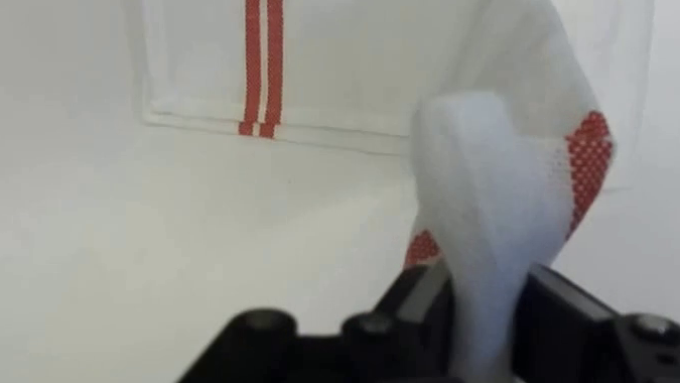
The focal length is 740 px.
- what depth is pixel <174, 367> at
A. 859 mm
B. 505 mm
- B.
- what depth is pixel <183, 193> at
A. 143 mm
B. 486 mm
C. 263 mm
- B.
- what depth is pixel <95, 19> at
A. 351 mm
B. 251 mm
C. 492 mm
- C.
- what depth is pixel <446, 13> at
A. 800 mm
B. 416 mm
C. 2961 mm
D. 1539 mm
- B.
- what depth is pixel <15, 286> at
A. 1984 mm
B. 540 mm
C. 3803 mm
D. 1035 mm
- B.
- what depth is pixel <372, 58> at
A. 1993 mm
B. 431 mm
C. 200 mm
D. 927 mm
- B.
